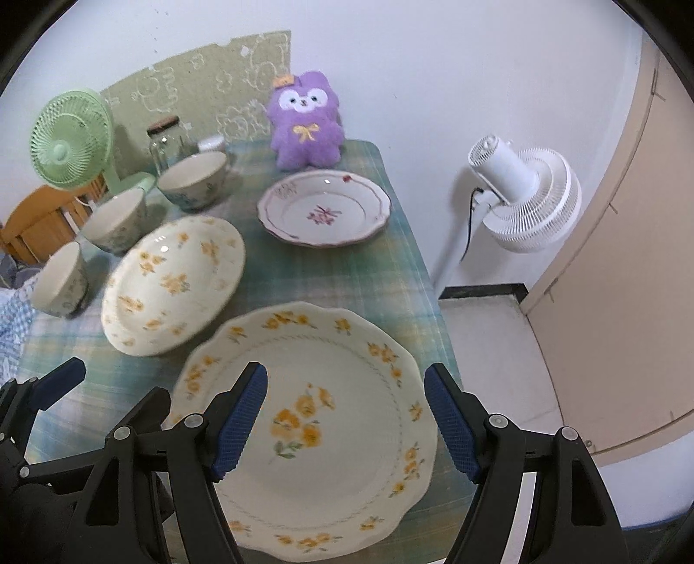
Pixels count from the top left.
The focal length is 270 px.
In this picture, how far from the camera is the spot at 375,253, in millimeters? around 324 millimeters
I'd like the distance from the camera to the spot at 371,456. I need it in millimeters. around 180 millimeters
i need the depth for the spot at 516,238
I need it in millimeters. around 476 millimeters
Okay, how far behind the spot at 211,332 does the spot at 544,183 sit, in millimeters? around 168 millimeters
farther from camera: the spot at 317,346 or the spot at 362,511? the spot at 317,346
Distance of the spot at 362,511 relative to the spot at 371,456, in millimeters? around 46 millimeters
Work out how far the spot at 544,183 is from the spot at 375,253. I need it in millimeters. around 449 millimeters
